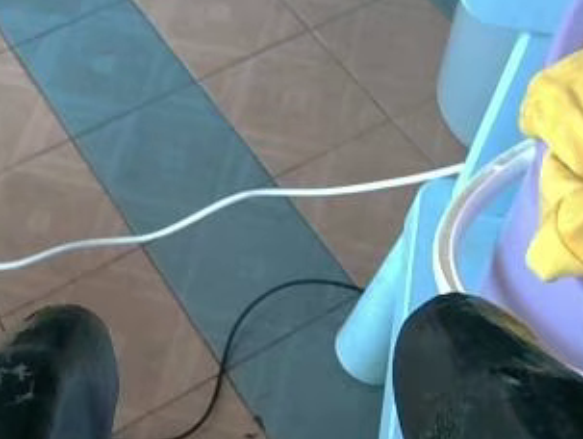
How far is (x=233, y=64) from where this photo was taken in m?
1.093

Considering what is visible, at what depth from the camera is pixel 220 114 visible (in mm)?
1051

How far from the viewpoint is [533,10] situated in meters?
0.495

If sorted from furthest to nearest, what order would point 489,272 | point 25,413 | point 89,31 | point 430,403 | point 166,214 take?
point 89,31, point 166,214, point 489,272, point 430,403, point 25,413

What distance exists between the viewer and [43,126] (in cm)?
102.2

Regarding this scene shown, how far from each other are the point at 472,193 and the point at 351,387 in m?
0.548

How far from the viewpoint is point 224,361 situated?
88.7 centimetres

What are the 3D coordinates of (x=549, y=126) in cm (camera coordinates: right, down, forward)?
(9.0, -3.2, 29.0)

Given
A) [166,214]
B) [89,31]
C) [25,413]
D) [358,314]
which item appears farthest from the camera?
[89,31]

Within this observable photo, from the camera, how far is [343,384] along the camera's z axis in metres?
0.886

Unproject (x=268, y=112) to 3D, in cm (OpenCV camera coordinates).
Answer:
(-3.3, -14.0, 105.9)

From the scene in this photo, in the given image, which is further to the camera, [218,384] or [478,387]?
[218,384]

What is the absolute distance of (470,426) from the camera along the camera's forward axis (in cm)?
7.9

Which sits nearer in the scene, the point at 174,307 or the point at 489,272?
the point at 489,272

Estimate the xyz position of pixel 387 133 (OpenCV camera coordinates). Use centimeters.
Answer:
(12.3, -11.0, 105.9)

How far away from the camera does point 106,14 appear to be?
1.121 meters

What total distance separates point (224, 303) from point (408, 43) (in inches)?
18.62

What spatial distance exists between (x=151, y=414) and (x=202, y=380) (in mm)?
71

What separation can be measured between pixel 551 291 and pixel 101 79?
87.4 cm

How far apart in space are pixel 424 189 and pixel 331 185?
337mm

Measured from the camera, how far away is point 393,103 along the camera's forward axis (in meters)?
1.085

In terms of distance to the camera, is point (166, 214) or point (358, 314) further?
point (166, 214)

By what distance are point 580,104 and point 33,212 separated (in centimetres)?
79.6
